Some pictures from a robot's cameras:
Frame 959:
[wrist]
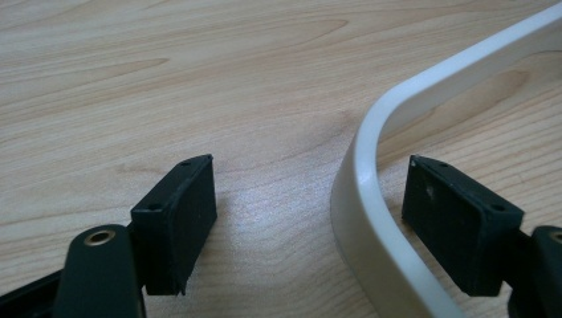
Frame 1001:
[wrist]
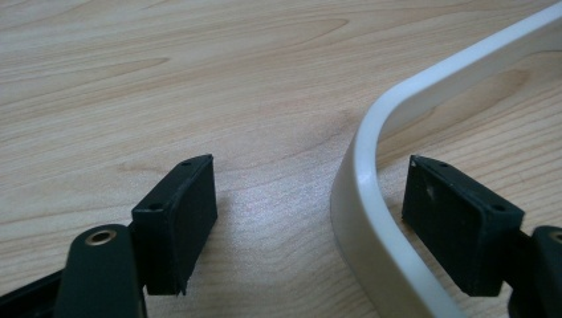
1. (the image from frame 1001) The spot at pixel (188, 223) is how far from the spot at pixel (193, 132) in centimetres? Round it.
6 cm
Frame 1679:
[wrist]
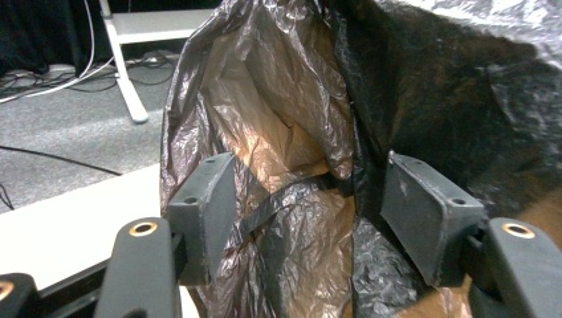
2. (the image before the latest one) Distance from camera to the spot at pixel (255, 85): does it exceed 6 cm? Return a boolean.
true
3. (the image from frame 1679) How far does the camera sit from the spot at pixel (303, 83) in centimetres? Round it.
Approximately 12 cm.
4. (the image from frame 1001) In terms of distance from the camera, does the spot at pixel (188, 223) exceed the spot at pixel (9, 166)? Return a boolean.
false
